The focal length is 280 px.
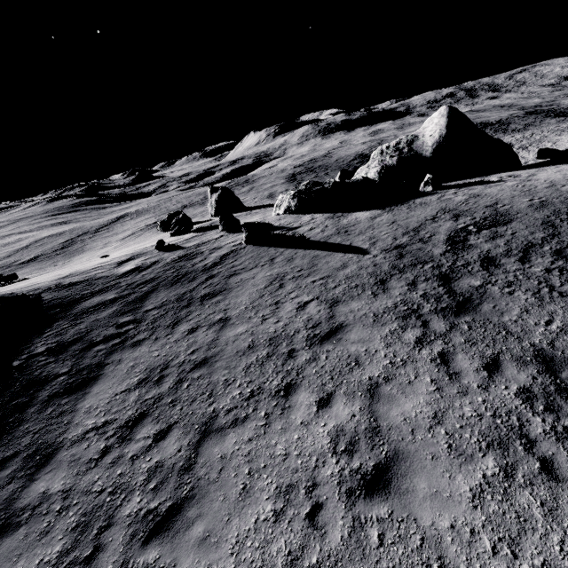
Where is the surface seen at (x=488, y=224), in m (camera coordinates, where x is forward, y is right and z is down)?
(13.40, 9.65, -2.83)

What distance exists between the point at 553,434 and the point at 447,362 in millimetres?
2237

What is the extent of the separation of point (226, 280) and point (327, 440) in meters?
9.02

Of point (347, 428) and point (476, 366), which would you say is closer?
point (347, 428)

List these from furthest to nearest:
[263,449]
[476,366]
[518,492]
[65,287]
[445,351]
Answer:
[65,287], [445,351], [476,366], [263,449], [518,492]

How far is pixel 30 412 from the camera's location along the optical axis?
8430 millimetres

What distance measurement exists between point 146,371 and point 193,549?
17.7 feet

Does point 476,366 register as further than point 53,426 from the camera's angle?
No

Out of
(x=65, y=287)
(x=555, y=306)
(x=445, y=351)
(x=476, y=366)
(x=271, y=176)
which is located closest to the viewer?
(x=476, y=366)

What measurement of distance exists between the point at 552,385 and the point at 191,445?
321 inches

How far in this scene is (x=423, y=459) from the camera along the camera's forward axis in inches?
214

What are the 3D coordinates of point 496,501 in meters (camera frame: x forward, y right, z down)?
(4.66, 3.49, 3.58)

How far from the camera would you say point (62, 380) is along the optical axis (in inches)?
371

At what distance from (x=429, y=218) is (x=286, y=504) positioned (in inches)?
589

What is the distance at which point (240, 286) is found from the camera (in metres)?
12.9

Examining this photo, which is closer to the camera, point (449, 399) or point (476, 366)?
point (449, 399)

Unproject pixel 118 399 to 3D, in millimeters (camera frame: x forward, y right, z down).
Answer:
(8359, -4872, 3409)

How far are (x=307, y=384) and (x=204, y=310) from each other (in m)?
5.93

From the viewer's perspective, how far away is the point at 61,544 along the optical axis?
5445 mm

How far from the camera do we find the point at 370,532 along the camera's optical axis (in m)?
4.67

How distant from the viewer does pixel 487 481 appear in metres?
4.93

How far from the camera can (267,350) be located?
8.92 meters

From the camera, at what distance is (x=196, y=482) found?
234 inches
